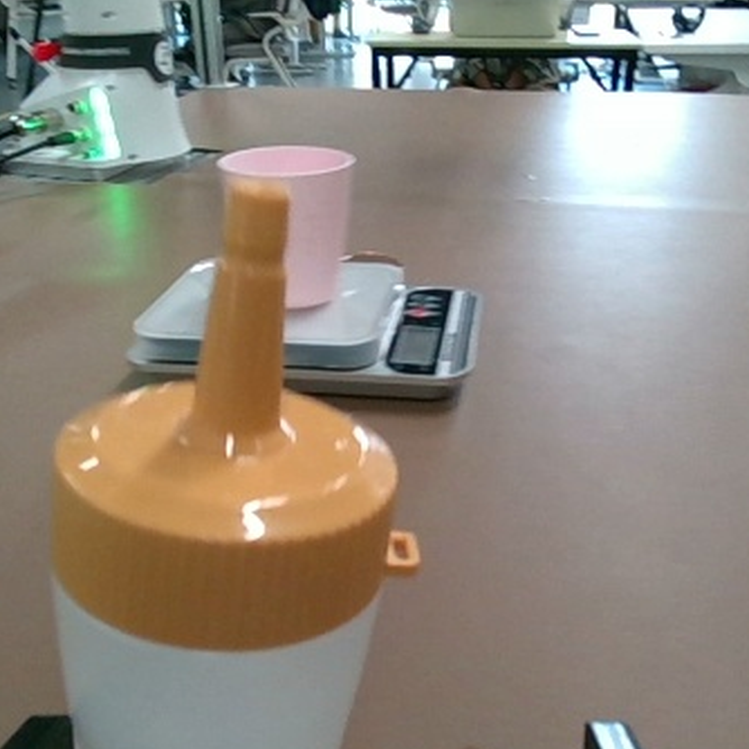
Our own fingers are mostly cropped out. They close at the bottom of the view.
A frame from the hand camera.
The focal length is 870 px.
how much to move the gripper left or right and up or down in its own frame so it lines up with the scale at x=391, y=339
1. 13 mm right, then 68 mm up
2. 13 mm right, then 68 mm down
1.
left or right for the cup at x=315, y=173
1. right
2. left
2.
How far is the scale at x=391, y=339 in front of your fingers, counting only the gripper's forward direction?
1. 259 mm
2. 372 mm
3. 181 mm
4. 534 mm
2.
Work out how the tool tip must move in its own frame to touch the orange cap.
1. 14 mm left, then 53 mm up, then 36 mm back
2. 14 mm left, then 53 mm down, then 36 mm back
1.
